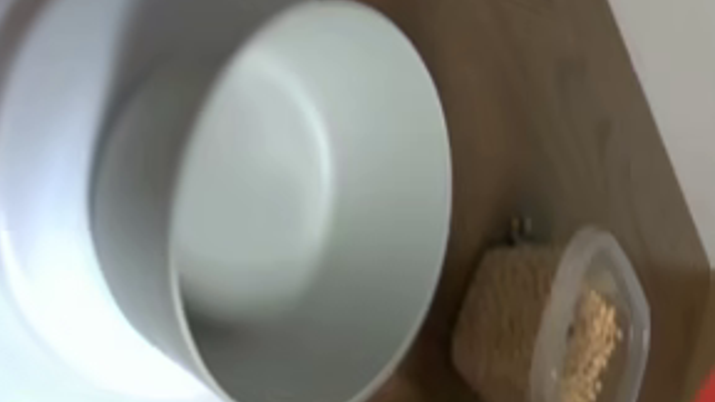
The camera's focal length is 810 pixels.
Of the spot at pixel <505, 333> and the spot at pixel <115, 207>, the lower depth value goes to the spot at pixel <115, 207>.
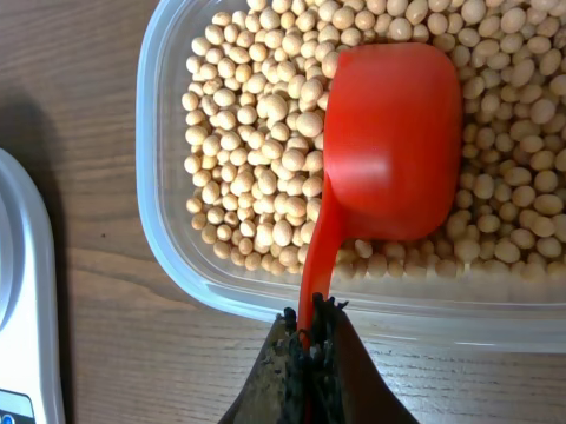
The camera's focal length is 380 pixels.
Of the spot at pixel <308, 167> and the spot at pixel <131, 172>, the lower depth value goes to the spot at pixel <308, 167>.
